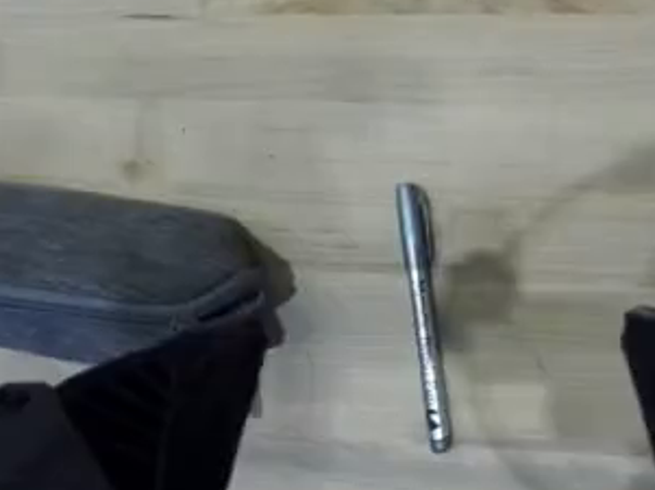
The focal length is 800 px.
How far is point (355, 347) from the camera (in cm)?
43.1
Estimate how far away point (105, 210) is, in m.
0.41
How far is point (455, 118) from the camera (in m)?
0.41
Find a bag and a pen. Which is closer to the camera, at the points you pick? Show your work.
Bag: at (38, 271), depth ≈ 36.7 cm
Pen: at (423, 314), depth ≈ 41.5 cm
Compare the depths: 36.7 < 41.5
Answer: bag
